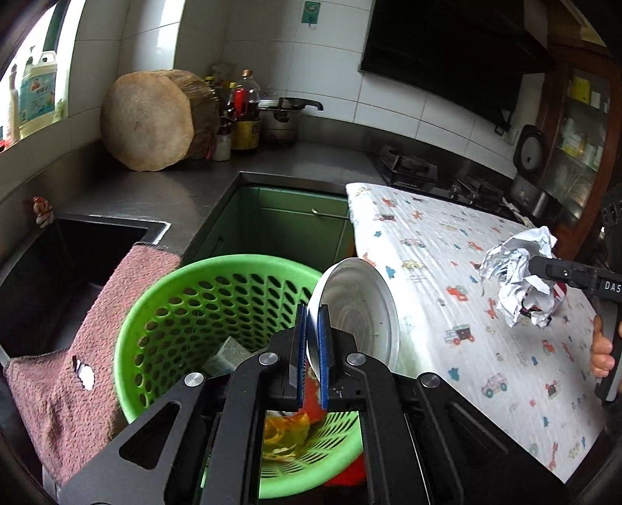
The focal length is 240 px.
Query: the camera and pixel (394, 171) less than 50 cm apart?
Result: No.
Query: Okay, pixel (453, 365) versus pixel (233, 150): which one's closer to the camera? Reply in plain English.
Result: That's pixel (453, 365).
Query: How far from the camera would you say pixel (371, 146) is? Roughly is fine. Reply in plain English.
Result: The depth is 106 cm.
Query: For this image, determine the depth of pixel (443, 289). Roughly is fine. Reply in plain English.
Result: Roughly 33 cm.
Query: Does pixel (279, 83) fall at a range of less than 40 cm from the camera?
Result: No.
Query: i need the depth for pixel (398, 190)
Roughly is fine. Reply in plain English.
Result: Around 64 cm.
